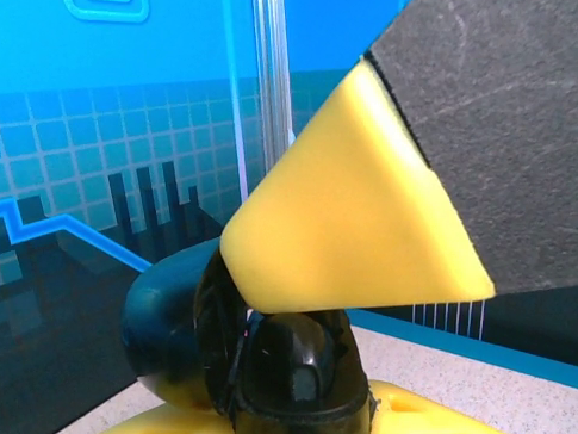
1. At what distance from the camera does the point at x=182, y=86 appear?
68 cm
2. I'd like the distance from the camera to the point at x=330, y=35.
73 cm
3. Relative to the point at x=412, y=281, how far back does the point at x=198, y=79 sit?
64 cm
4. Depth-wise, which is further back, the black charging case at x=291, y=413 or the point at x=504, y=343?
the point at x=504, y=343
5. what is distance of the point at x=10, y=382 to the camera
52 cm
